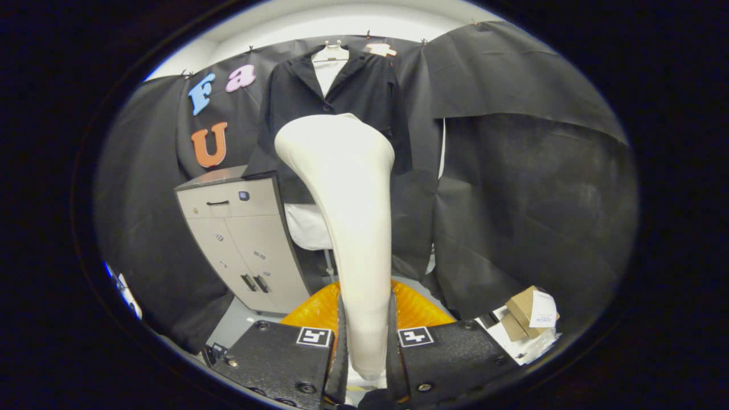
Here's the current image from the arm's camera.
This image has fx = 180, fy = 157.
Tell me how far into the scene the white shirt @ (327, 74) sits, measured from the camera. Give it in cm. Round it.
Approximately 43 centimetres.
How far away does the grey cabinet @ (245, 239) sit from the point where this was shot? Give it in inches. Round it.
About 24 inches from the camera.
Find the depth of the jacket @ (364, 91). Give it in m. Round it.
That's 0.46 metres.
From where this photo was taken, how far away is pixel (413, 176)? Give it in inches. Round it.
About 45 inches from the camera.
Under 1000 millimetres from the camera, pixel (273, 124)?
yes
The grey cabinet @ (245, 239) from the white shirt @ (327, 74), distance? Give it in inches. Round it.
Around 30 inches.
